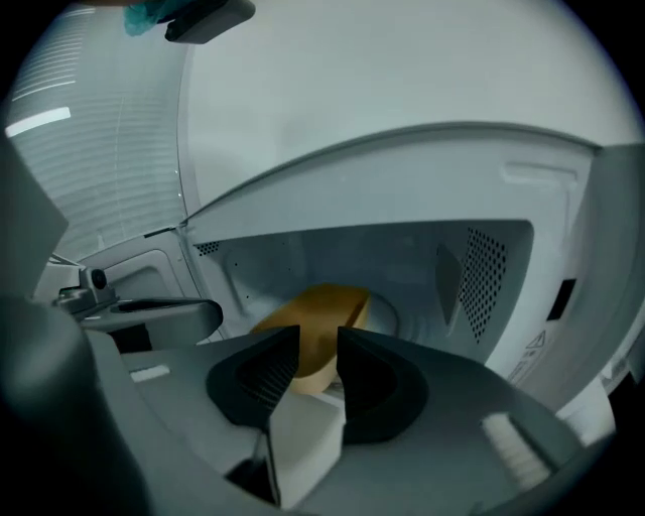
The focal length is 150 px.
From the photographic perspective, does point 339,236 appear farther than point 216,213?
Yes

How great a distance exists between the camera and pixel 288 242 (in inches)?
13.01

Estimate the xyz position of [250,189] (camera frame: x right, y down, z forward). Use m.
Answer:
(-0.045, -0.041, 0.085)

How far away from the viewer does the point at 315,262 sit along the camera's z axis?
1.217ft

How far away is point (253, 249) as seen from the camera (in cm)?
25.4

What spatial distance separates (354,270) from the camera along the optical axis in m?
0.337

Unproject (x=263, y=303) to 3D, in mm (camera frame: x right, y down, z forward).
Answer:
(-111, 90, 268)

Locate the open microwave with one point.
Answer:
(402, 258)

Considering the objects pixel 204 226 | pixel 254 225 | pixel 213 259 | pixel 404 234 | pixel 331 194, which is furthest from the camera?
pixel 404 234

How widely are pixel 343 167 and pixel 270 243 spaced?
256 millimetres

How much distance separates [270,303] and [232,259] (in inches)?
4.52

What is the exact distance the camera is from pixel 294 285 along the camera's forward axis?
340 mm

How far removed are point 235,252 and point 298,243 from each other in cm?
15.7

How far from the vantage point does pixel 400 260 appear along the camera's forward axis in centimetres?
28.5

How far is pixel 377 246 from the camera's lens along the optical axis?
303mm

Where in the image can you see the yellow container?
(325, 304)

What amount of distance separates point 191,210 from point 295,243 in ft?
0.885

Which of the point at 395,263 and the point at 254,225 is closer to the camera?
the point at 254,225

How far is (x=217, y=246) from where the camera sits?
191 millimetres
